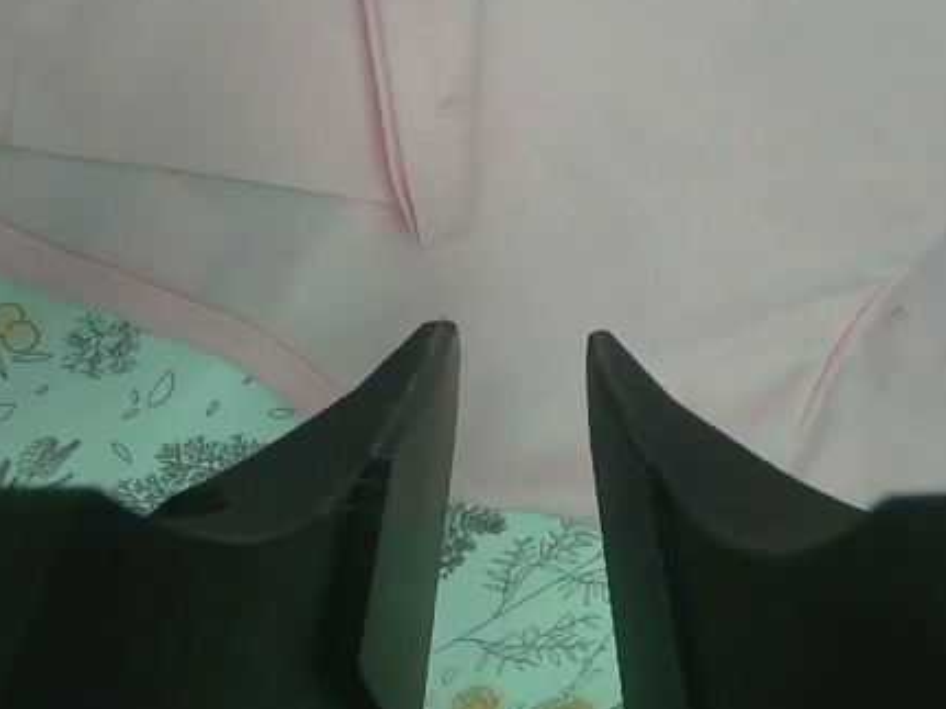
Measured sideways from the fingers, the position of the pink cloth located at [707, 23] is 2.0 in to the right.
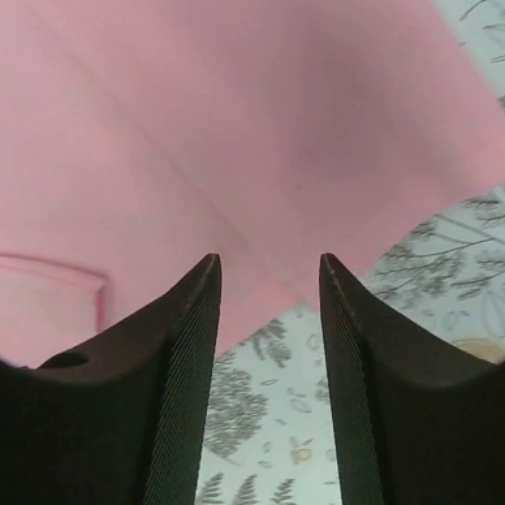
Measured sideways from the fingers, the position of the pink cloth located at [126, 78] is 2.2 in to the left.
